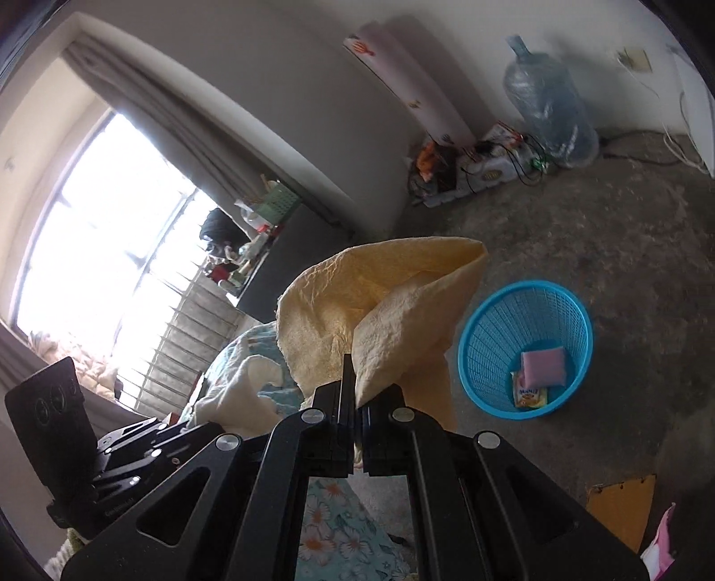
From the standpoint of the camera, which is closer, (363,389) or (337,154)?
(363,389)

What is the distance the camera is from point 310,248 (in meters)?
1.294

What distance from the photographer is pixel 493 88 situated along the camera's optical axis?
2.676 ft

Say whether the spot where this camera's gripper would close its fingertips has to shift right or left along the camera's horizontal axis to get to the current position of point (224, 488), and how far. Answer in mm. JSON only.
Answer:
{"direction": "left", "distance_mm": 34}

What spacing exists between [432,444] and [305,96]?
1.360m

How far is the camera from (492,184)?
95.9 centimetres

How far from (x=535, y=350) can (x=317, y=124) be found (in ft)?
3.962

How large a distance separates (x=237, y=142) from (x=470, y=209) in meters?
1.196

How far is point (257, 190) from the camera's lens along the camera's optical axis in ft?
4.104

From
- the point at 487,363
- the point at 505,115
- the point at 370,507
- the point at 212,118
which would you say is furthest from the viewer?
the point at 212,118

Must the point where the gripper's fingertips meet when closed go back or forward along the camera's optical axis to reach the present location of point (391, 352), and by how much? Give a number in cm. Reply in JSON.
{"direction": "back", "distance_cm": 3.2}

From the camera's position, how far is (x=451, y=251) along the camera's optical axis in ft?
0.352

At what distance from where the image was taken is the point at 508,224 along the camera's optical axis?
83.1 cm

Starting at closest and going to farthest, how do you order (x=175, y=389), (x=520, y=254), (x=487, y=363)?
1. (x=487, y=363)
2. (x=520, y=254)
3. (x=175, y=389)

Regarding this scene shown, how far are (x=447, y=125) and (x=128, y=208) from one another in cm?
263.8

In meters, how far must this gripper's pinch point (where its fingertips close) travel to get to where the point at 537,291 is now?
0.471

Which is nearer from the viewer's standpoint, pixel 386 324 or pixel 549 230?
pixel 386 324

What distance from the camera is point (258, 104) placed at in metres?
0.919

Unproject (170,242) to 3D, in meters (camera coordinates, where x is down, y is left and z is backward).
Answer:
(-0.464, 1.647, -2.027)

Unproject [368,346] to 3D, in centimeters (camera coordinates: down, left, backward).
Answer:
(2.0, -0.6, -10.6)

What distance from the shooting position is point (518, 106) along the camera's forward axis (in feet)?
2.261

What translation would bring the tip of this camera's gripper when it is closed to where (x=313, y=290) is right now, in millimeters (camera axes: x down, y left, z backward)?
(-39, 21, -3)

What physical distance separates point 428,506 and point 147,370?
292.8cm

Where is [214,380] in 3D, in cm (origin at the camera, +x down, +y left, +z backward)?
(18.7, 30.7, -52.6)

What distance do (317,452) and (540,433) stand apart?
0.626 metres

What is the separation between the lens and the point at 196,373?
233.8 cm

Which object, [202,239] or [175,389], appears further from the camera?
[175,389]
